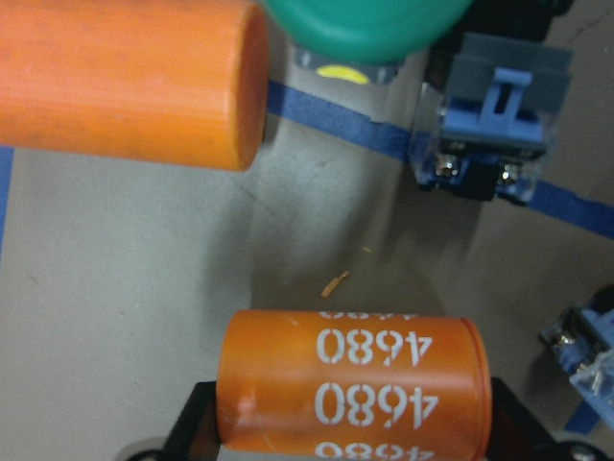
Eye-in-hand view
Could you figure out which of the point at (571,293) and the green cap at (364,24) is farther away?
The point at (571,293)
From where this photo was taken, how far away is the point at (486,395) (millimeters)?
Approximately 116 mm
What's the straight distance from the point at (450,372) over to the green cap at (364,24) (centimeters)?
Approximately 8.8 cm
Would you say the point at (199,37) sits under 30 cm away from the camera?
Yep
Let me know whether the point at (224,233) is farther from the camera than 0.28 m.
Nope
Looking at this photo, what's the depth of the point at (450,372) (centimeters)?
Approximately 11.6 cm
